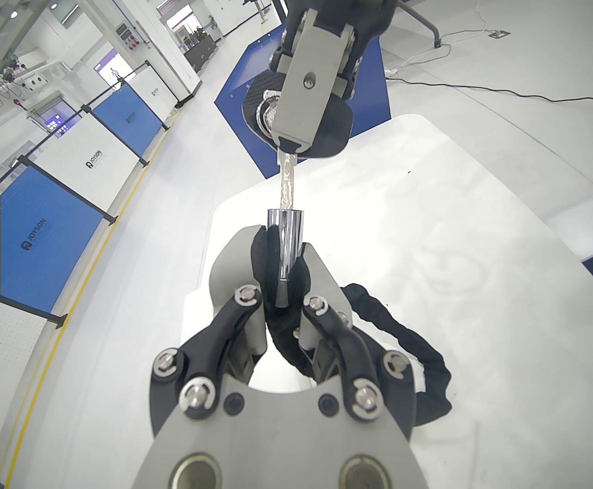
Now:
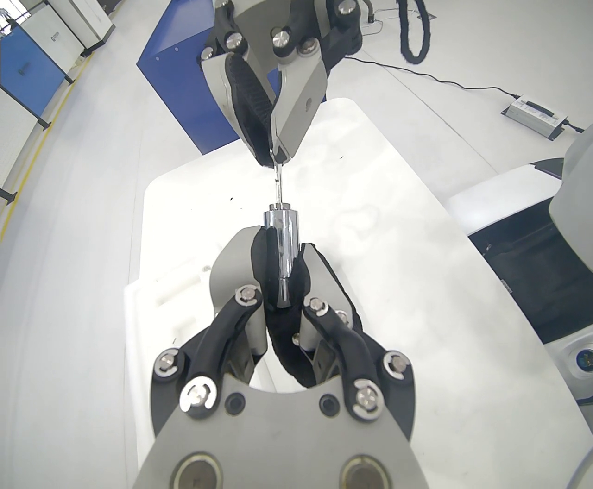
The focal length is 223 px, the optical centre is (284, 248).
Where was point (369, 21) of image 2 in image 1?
[436, 46]
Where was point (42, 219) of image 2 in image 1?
[134, 238]
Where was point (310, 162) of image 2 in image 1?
[373, 178]
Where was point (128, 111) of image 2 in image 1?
[209, 150]
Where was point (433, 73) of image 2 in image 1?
[513, 88]
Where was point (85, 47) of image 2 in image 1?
[178, 100]
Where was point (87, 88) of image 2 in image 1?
[178, 133]
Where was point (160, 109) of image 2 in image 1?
[235, 147]
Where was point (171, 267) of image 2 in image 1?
hidden
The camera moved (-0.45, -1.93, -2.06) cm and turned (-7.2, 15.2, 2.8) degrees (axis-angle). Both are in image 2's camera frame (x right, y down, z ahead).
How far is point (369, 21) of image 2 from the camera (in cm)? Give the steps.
Match in image 1: (436, 46)
Lens distortion: too large to triangulate
Depth by eye ≈ 181.8 cm
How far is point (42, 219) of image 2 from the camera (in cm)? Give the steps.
Match in image 1: (134, 238)
Lens distortion: too large to triangulate
Depth by eye ≈ 183.5 cm
